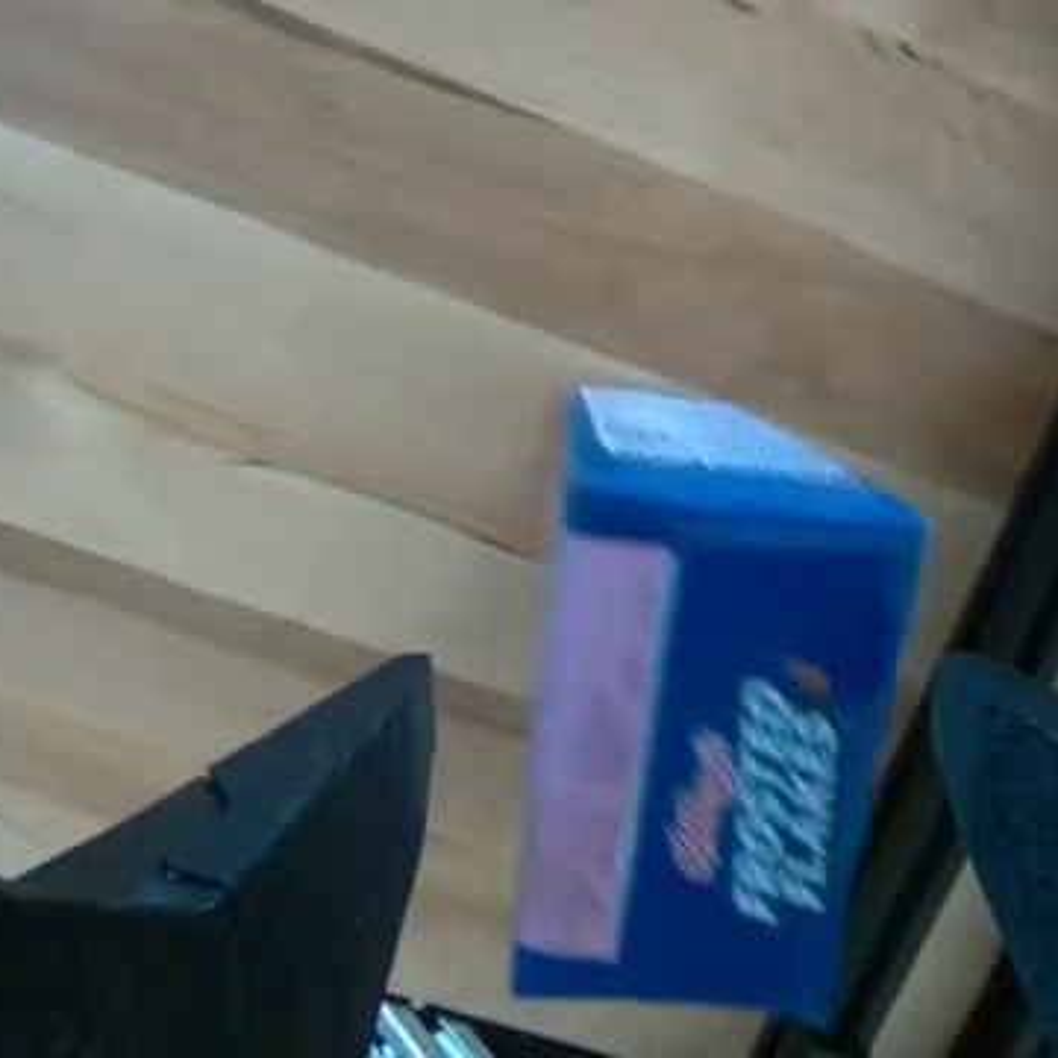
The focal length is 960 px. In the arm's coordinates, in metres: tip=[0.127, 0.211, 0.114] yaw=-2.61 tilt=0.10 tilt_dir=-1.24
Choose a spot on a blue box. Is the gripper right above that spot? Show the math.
Blue box: at (739, 559)
Going straight down, the gripper lands at: (641, 472)
Offset right in the image ≈ 0.006 m
Offset up in the image ≈ 0.013 m (as if seen from straight overhead; perspective puts the point's pixel below the landing spot)
Image right, in the arm's axes = (cos(yaw), sin(yaw)) = (cos(-2.61), sin(-2.61)) = (-0.862, -0.507)
Image up, in the arm's axes = (-sin(yaw), cos(yaw)) = (0.507, -0.862)
Move = offset right * image right + offset up * image up = 0.006 * (-0.862, -0.507) + 0.013 * (0.507, -0.862) = (0.001, -0.014) m
New position = tip + move = (0.127, 0.211) + (0.001, -0.014) = (0.128, 0.197) m
Distance to move = sqrt(0.001^2 + (-0.014)^2) = 0.014 m
Lined up (within 0.02 m)? 0.014 < 0.02, so yes
